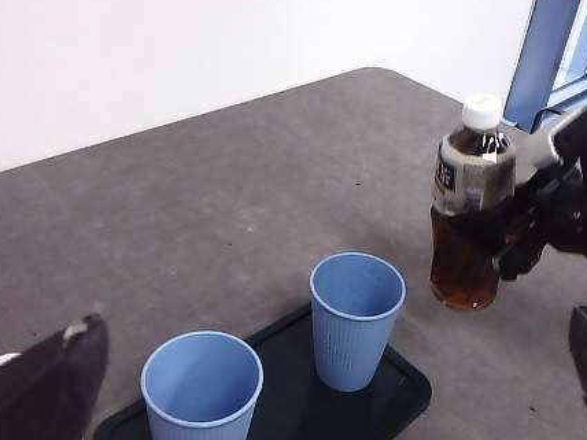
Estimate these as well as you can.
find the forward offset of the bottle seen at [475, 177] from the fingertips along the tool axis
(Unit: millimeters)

392 millimeters.

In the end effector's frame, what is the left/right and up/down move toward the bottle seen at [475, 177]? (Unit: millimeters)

Right 113 millimeters, down 113 millimeters.

